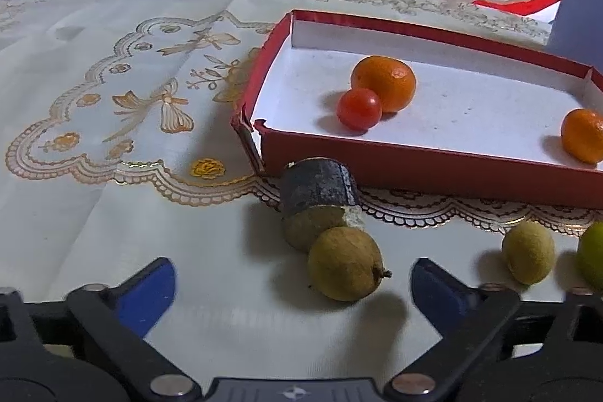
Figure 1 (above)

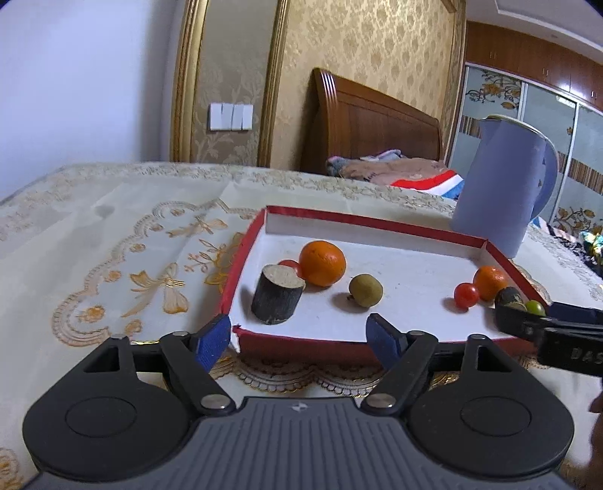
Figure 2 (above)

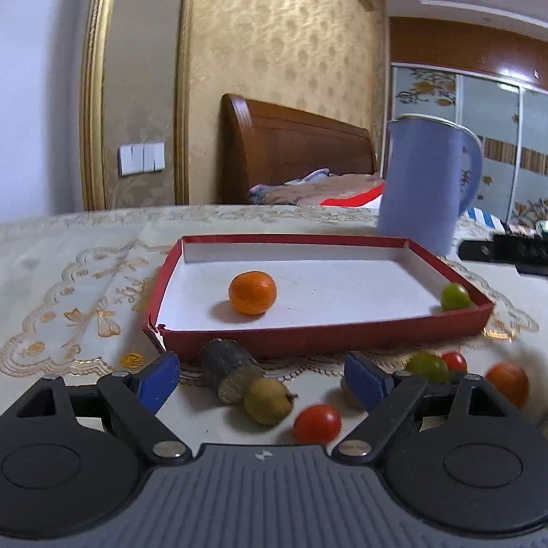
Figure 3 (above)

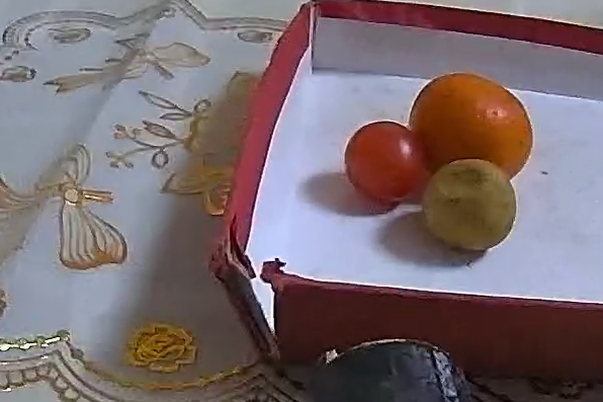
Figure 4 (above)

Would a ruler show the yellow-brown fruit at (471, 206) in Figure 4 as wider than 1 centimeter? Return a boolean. True
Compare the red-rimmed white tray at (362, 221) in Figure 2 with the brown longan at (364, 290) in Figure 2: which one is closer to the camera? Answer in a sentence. Between the red-rimmed white tray at (362, 221) in Figure 2 and the brown longan at (364, 290) in Figure 2, the one that comes first in depth is the brown longan.
